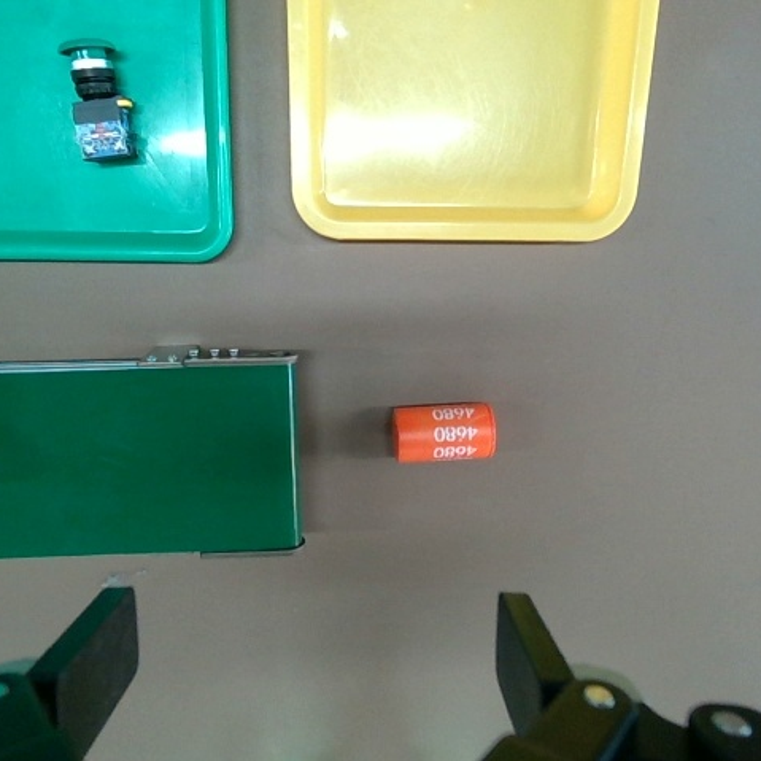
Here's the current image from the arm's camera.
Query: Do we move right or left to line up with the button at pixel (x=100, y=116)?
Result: Left.
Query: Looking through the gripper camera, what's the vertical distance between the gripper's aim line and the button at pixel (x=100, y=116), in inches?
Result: Up 8.5 inches.
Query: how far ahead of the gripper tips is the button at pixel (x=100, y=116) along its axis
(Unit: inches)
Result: 11.8 inches.
